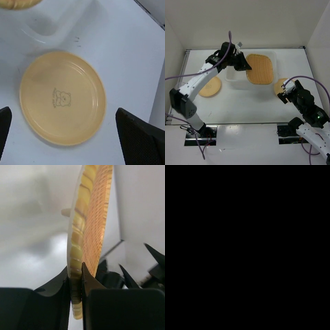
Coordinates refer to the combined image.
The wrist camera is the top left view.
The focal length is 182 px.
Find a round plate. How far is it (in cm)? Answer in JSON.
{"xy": [62, 97], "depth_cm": 39.9}
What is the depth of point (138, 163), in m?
0.099
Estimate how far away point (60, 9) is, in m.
0.449
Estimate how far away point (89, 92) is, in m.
0.431
